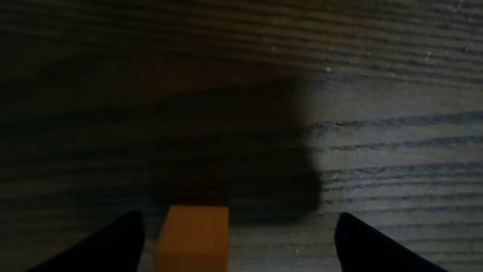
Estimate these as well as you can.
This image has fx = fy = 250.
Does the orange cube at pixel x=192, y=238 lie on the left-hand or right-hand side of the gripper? left
